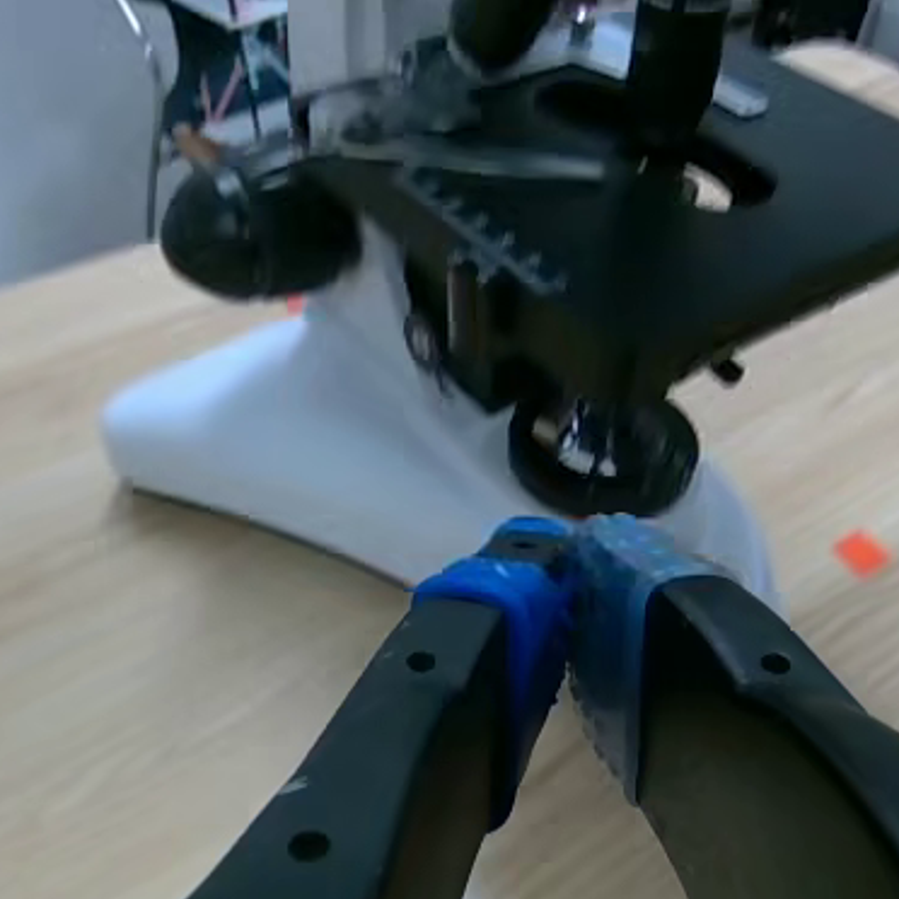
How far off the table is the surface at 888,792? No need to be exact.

approximately 23 cm

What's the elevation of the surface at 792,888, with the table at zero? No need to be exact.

approximately 22 cm

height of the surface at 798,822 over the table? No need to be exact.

approximately 22 cm

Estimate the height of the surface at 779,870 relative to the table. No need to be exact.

approximately 21 cm

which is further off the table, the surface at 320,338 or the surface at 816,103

the surface at 816,103

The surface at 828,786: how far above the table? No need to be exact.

approximately 23 cm

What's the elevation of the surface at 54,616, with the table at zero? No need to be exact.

approximately 0 cm

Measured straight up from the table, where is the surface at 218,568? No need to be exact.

approximately 0 cm

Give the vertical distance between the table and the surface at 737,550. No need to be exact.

approximately 6 cm

